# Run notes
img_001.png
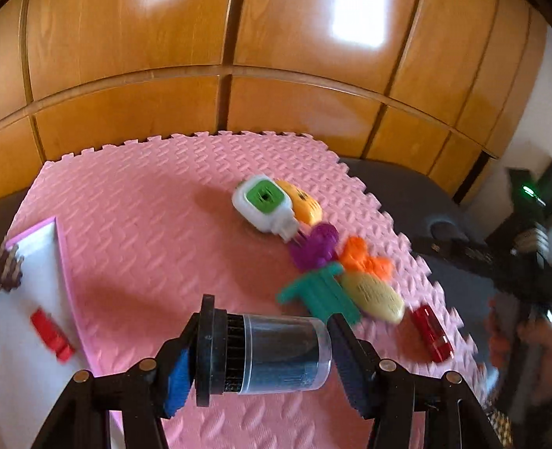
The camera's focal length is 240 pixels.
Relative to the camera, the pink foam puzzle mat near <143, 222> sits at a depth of 246 millimetres.
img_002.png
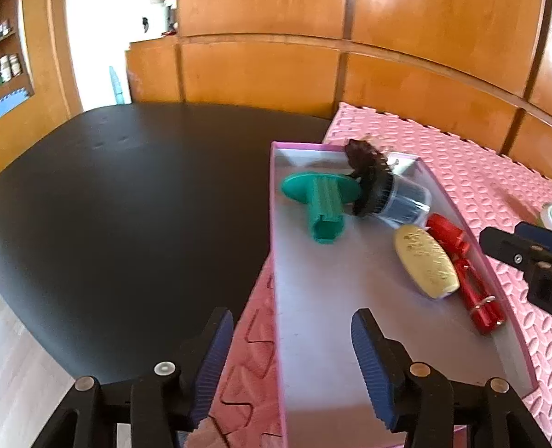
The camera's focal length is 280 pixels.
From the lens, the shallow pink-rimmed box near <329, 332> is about 183 millimetres away.
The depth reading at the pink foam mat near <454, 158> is 401 millimetres.
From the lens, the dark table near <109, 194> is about 360 millimetres away.
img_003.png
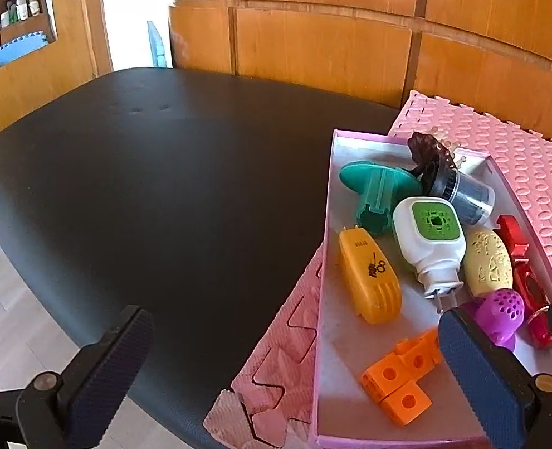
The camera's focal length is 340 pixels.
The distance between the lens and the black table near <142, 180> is 405 millimetres.
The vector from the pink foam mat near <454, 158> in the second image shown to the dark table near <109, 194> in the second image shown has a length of 549 millimetres.
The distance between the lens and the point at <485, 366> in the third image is 72 millimetres.
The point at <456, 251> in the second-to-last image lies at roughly 214 millimetres from the camera.
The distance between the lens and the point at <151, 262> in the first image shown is 212 millimetres.
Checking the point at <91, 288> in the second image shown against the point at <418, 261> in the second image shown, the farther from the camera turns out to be the point at <91, 288> in the second image shown.
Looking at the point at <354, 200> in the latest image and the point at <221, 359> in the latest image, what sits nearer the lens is the point at <221, 359> in the latest image.
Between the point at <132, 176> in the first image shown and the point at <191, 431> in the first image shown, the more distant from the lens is the point at <132, 176> in the first image shown.
